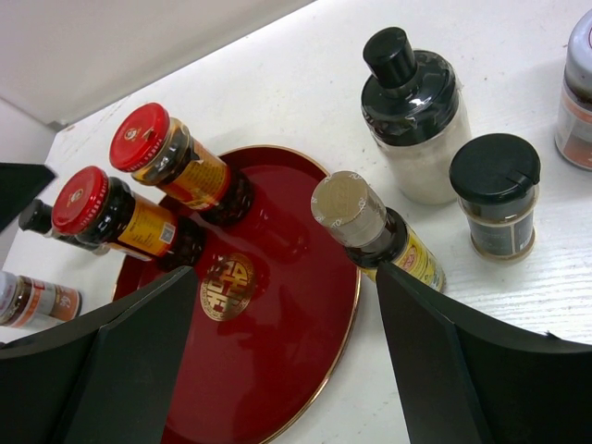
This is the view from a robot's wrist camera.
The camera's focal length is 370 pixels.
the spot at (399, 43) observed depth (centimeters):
19.3
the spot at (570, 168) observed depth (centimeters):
25.9
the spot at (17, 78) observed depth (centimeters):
69.8
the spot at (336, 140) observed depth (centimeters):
37.9
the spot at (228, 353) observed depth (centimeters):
33.8
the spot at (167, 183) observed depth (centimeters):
32.3
